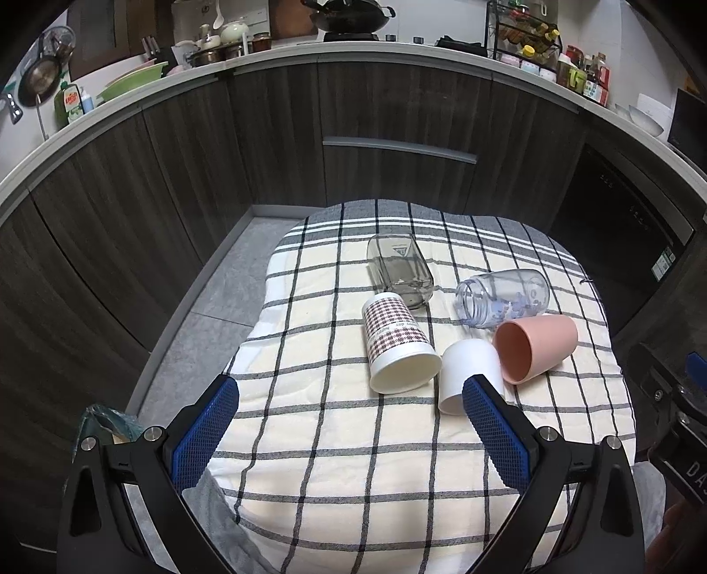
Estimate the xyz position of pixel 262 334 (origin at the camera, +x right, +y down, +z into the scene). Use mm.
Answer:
(-109, 41, 320)

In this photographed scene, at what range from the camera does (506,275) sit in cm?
29.5

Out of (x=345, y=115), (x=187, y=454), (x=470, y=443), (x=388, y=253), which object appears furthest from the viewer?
(x=345, y=115)

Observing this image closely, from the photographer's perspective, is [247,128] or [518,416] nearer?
[518,416]

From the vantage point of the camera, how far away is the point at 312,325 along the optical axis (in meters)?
0.328

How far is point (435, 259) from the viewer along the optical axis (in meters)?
0.400

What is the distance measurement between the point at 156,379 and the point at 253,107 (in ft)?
3.527

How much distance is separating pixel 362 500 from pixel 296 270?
0.306 meters

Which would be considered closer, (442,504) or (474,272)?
(442,504)

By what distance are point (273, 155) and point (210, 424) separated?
114.4 centimetres

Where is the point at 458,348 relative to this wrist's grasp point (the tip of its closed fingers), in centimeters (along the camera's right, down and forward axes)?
(10.6, 1.2, 11.8)

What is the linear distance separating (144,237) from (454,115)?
3.495ft

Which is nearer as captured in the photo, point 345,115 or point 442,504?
point 442,504

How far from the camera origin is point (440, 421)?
252 mm

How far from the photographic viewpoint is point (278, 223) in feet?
4.083

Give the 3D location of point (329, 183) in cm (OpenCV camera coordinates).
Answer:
(-8.6, -48.4, 105.1)

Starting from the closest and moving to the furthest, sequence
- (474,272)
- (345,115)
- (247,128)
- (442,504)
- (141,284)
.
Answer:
(442,504)
(474,272)
(141,284)
(345,115)
(247,128)

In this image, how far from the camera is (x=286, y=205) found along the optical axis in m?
1.179

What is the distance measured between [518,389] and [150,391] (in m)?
1.023

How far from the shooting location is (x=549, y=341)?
234 mm

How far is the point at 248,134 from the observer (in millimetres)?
912

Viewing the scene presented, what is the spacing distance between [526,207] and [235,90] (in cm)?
126.0

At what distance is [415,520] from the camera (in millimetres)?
187

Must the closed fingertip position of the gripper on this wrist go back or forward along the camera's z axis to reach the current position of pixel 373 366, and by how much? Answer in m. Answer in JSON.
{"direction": "forward", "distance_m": 0.112}

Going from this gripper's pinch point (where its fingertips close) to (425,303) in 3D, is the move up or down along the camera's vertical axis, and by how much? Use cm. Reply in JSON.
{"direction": "up", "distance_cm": 3.0}

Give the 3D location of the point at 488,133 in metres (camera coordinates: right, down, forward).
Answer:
(0.482, -0.587, 0.732)

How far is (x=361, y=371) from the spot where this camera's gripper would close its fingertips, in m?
0.166
